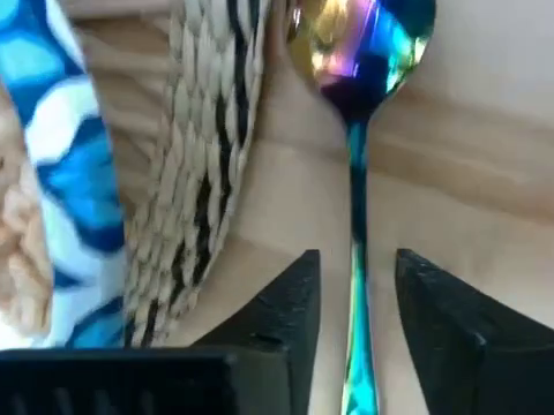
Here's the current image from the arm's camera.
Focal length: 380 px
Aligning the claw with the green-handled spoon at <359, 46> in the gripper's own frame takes 0 centimeters left and 6 centimeters up.
